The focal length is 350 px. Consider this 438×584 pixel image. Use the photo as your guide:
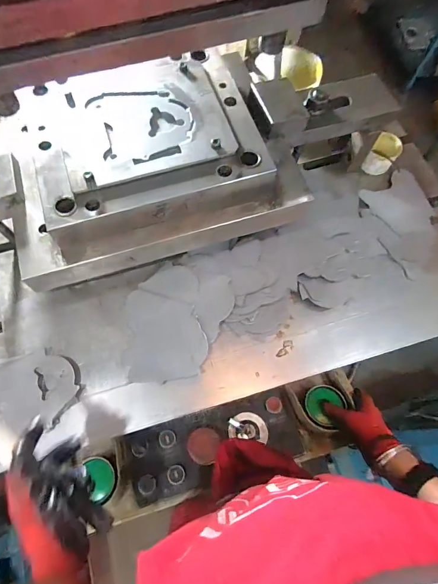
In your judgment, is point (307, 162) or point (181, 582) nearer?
point (181, 582)

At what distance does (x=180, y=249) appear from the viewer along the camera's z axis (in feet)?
1.733

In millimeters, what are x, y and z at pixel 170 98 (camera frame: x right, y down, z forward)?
(-76, -289, 525)

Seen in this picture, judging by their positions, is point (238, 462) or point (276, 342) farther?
point (276, 342)

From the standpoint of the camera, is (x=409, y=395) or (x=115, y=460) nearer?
(x=115, y=460)

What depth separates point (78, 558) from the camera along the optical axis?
0.318m

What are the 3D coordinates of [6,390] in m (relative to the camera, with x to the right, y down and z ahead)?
(-0.340, 0.157, 0.516)

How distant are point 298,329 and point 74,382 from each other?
38.4cm

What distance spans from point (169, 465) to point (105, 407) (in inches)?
6.07

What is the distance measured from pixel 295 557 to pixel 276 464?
27.8 centimetres

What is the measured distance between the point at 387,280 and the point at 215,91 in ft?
1.399

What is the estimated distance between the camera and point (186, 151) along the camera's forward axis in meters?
0.484

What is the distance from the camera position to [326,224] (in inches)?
24.57

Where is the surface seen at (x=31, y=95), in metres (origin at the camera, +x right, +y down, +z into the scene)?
(-0.290, -0.298, 0.518)

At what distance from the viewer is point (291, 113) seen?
56.2 centimetres

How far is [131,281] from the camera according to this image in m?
0.608

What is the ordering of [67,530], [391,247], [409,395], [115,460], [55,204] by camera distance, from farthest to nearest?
1. [409,395]
2. [391,247]
3. [115,460]
4. [55,204]
5. [67,530]

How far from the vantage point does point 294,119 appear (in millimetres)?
559

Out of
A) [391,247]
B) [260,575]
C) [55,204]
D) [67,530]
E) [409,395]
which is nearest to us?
[260,575]

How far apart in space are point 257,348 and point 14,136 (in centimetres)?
50.3

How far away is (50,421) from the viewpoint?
0.502m

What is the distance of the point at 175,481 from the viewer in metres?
0.554

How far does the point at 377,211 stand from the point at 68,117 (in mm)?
571
